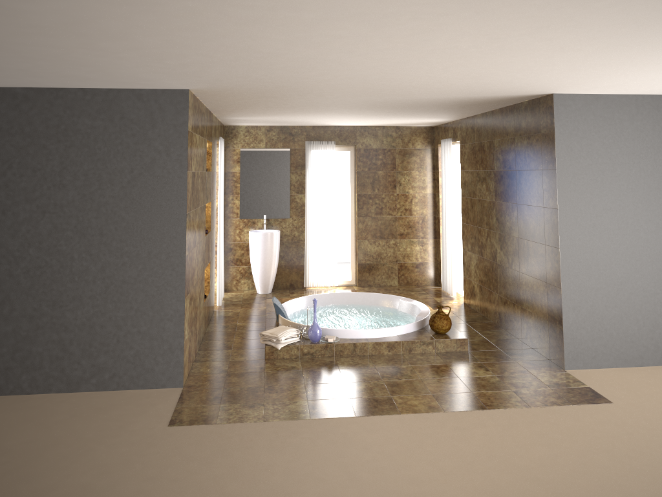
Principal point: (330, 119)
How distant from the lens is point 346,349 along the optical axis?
17.8 feet

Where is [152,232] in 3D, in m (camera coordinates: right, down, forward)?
(-1.51, 0.95, 4.73)

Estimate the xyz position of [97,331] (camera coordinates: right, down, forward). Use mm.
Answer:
(-1927, 1744, 4606)

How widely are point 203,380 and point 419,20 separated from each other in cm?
375

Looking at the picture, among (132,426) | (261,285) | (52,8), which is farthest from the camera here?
(261,285)

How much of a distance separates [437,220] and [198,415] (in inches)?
214

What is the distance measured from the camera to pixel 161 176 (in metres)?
4.78

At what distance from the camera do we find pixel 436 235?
885cm

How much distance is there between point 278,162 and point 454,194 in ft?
9.12

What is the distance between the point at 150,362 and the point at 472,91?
3627 mm

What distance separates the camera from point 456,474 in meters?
3.29

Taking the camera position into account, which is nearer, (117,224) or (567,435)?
(567,435)

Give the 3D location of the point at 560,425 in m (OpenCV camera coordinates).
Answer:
(1.61, 2.14, 3.92)

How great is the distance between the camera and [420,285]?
873 cm

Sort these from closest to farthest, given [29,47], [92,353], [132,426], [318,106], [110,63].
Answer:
[29,47], [110,63], [132,426], [92,353], [318,106]

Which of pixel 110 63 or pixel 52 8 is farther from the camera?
pixel 110 63

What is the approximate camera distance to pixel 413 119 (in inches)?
307

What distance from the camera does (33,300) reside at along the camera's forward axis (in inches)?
180

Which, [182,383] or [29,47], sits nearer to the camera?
[29,47]

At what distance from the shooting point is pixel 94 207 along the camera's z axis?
185 inches

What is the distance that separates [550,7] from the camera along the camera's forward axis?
97.7 inches

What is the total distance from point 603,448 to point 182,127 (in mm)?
3865

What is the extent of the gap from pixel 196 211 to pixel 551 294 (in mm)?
3457
